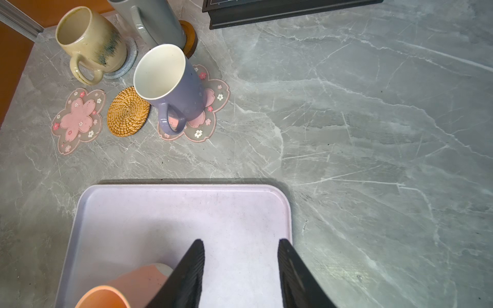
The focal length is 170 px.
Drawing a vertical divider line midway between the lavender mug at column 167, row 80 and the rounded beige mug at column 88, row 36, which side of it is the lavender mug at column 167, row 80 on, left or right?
right
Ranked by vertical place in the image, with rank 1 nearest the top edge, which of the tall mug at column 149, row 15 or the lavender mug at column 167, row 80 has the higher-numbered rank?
the lavender mug
